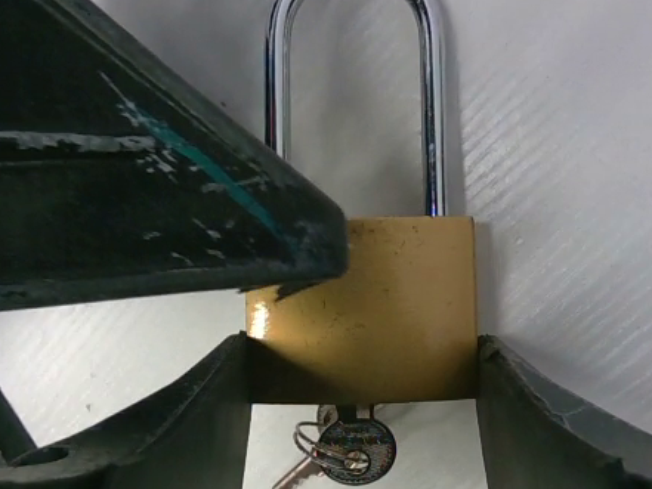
Distance (the surface at column 643, row 149, the surface at column 46, row 157) = 124 mm
the surface at column 624, row 473 or the surface at column 519, row 377 farther away = the surface at column 519, row 377
the surface at column 330, row 310 distance from viewpoint = 138 mm
the surface at column 269, row 77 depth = 167 mm
the surface at column 643, row 149 depth (from camera) = 131 mm
